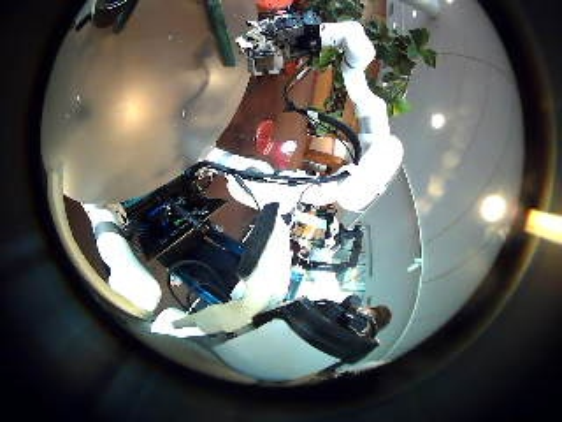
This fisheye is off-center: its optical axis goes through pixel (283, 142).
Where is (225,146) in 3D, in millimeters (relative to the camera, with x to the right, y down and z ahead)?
(-739, 45, 1626)

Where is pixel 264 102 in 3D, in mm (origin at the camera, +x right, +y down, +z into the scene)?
(-330, -705, 2252)

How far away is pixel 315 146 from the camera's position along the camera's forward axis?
8.641 m

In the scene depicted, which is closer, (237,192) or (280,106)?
(237,192)

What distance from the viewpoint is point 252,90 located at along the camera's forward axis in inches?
71.74

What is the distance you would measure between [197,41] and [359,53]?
17.65 inches

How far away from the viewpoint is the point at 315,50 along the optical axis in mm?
332

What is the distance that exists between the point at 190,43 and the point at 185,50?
27mm

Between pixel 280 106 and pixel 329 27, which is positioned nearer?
pixel 329 27

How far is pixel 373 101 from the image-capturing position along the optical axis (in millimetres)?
349

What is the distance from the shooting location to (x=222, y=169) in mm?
333

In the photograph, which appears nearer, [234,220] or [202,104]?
[202,104]

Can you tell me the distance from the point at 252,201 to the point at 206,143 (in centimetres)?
26.4

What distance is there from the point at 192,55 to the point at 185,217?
1.475 ft

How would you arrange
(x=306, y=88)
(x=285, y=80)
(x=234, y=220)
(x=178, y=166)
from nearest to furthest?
(x=178, y=166) → (x=234, y=220) → (x=285, y=80) → (x=306, y=88)

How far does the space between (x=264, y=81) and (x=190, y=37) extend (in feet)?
6.389

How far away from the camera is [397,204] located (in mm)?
1918

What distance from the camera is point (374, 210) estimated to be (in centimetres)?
266.1

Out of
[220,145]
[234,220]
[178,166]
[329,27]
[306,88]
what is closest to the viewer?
[329,27]

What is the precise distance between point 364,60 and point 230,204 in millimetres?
2423

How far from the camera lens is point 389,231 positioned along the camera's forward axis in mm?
1813

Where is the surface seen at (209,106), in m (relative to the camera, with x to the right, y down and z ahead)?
(-0.248, -0.125, 0.405)

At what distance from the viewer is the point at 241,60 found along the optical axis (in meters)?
0.473
